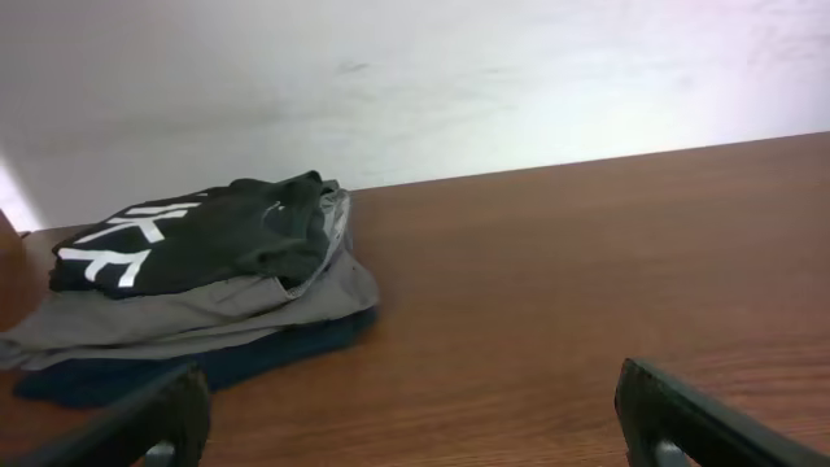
[INFO] gripper move toward the dark garment at (82, 383): left 25cm, then down 16cm, then forward 16cm
[INFO] fingertip distance (the black garment at (237, 228)): 33cm
[INFO] TCP to the fabric at (79, 318) along tool axis: 18cm
